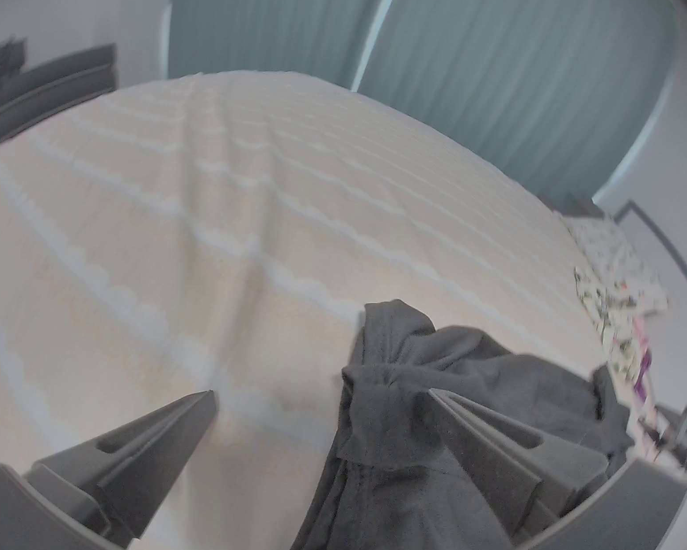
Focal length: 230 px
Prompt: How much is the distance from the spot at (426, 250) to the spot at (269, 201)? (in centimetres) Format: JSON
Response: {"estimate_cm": 16.0}

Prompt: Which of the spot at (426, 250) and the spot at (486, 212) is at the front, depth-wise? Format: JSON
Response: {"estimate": "spot at (426, 250)"}

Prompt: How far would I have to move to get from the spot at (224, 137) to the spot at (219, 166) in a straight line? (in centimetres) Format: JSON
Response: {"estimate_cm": 7.4}

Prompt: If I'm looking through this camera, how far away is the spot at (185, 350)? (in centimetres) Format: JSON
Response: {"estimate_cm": 9.6}

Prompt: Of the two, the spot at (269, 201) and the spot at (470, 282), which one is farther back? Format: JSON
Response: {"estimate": "spot at (470, 282)"}

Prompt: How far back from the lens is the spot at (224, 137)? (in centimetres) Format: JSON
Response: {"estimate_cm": 23.4}

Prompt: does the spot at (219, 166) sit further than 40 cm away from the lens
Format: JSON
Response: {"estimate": false}

